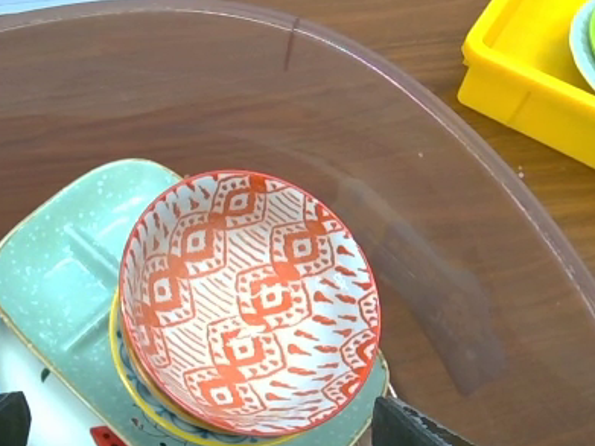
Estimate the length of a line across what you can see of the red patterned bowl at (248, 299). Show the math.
Actual size ≈ 11.7 cm
Opposite edges: (151, 205), (347, 402)
Size in pixels = √((347 - 151)² + (402 - 205)²) = 278 px
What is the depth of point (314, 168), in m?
0.363
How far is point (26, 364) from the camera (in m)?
0.312
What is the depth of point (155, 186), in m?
0.361
